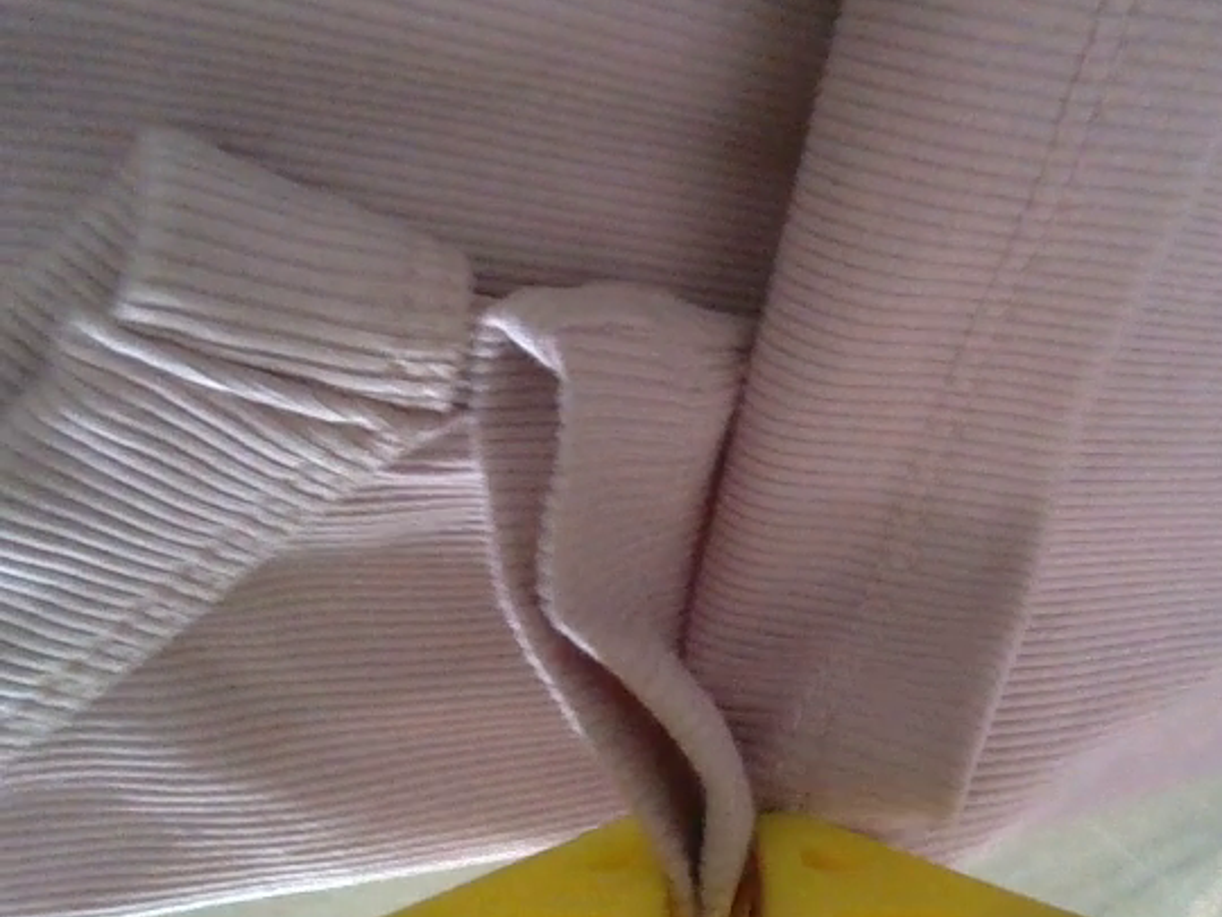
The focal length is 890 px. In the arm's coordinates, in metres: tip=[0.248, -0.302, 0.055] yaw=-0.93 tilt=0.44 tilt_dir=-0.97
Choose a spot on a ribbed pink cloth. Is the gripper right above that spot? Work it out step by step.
Ribbed pink cloth: at (1019, 429)
Going straight down, the gripper lands at: (718, 860)
Gap right in the image ≈ 0.035 m
Gap up in the image ≈ 0.041 m
Image right, in the arm's axes = (cos(yaw), sin(yaw)) = (cos(-0.93), sin(-0.93)) = (0.598, -0.802)
Image up, in the arm's axes = (-sin(yaw), cos(yaw)) = (0.802, 0.598)
Move = gap right * image right + gap up * image up = 0.035 * (0.598, -0.802) + 0.041 * (0.802, 0.598) = (0.054, -0.004) m
Goal = tip + move = (0.248, -0.302) + (0.054, -0.004) = (0.302, -0.306) m
Length of the move = sqrt(0.054^2 + (-0.004)^2) = 0.054 m
Lined up (within 0.02 m)? 0.054 >= 0.02, so no
